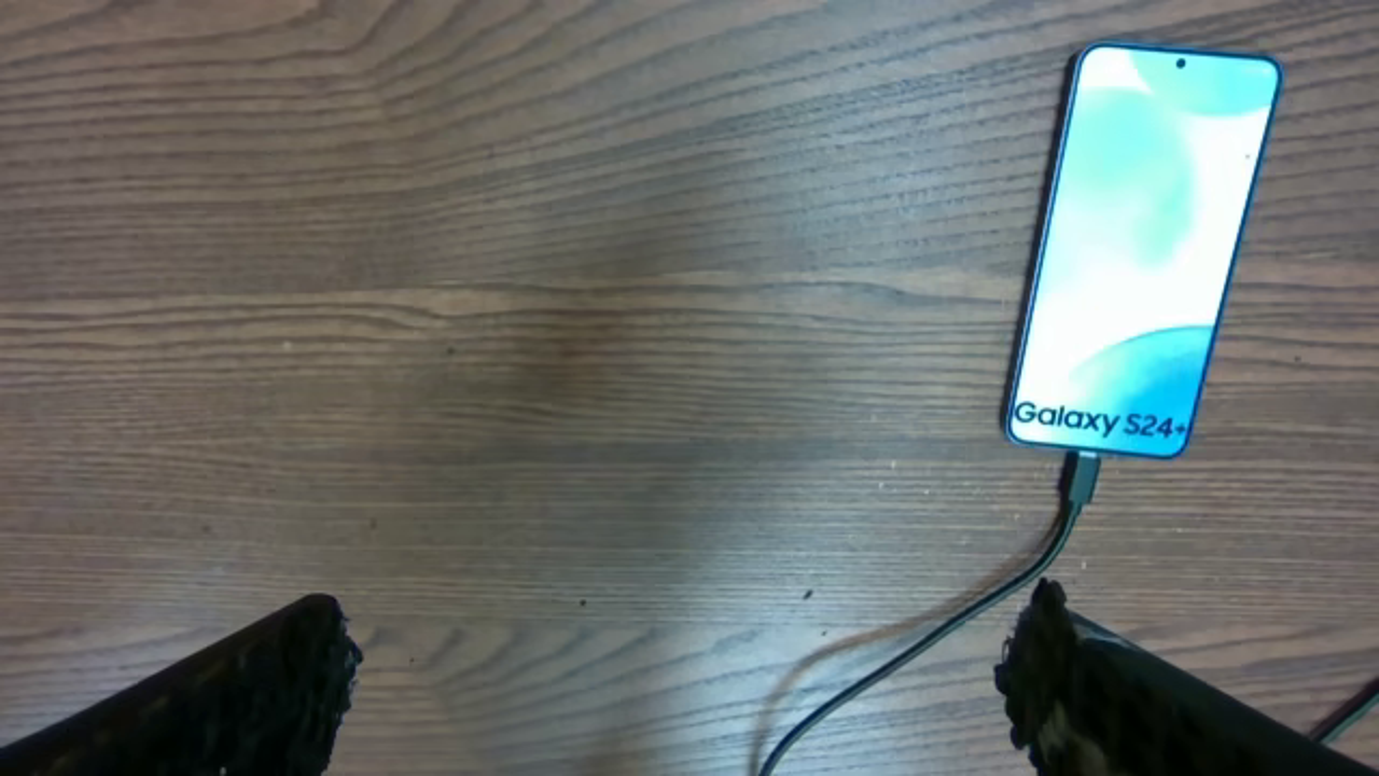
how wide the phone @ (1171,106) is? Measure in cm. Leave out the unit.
7.6
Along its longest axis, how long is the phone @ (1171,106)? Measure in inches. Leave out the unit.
6.1
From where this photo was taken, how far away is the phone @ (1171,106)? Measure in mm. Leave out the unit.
263
